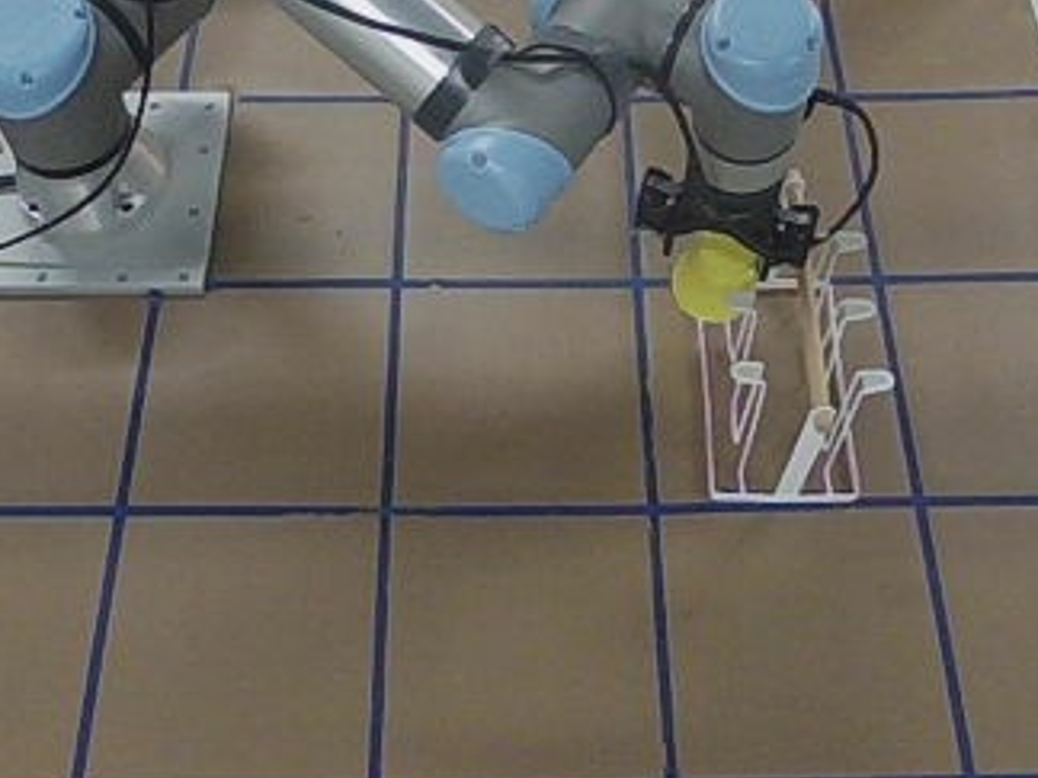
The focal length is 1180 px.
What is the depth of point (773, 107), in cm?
75.4
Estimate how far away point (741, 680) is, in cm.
98.6
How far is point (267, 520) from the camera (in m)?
1.06
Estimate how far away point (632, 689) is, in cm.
98.2
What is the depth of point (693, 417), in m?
1.10
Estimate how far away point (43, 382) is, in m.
1.13
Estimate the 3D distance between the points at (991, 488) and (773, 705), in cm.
28.8
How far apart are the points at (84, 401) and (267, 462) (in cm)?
19.0
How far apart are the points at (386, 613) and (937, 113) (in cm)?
79.3
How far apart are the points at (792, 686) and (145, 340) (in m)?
0.68
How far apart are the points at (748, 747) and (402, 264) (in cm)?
55.7
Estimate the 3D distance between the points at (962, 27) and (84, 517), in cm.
107.3
